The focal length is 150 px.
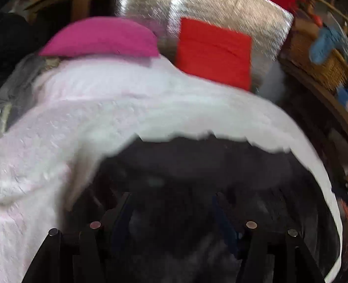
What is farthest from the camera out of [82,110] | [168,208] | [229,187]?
[82,110]

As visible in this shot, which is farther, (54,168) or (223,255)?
(54,168)

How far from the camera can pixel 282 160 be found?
25.0 cm

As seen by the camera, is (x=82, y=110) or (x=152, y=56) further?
(x=152, y=56)

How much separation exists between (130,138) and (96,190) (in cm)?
14.5

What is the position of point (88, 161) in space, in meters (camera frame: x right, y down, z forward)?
(-0.144, 0.030, 0.224)

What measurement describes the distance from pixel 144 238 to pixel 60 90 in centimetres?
48.5

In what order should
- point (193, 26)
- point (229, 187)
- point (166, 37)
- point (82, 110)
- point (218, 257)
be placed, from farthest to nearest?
point (166, 37)
point (193, 26)
point (82, 110)
point (229, 187)
point (218, 257)

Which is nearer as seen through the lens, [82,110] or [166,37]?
[82,110]

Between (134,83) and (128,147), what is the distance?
0.252 m

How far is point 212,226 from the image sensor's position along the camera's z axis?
0.144 m

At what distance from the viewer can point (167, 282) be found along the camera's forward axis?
9.1 cm

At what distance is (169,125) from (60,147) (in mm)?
234

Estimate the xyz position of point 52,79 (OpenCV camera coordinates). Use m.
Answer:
(-0.393, -0.219, 0.344)

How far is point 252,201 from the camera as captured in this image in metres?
0.170

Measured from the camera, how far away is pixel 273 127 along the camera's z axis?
1.443 feet

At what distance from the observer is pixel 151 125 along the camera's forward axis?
1.052ft

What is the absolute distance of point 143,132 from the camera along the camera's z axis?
29.9 centimetres

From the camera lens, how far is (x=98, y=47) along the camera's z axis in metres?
0.342

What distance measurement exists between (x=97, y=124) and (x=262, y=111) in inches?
21.85

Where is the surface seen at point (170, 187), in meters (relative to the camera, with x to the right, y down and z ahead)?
(-0.004, 0.055, 0.175)

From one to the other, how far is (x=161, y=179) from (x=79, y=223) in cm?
11.2

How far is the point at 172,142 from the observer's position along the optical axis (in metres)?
0.226
